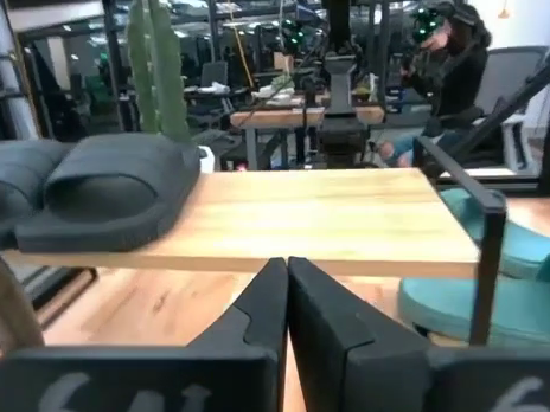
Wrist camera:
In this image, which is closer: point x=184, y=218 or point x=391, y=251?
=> Point x=391, y=251
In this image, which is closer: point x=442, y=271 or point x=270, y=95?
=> Point x=442, y=271
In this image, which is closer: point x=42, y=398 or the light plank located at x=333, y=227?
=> Point x=42, y=398
